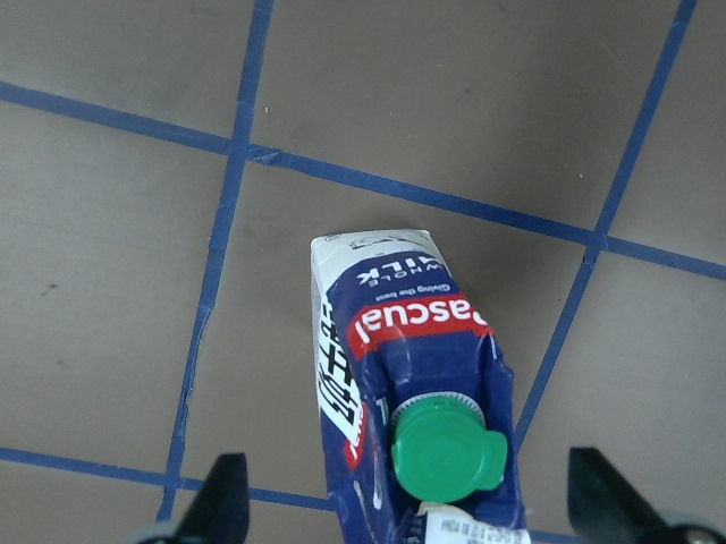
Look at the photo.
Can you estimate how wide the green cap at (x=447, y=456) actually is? It's about 3.4 cm across.
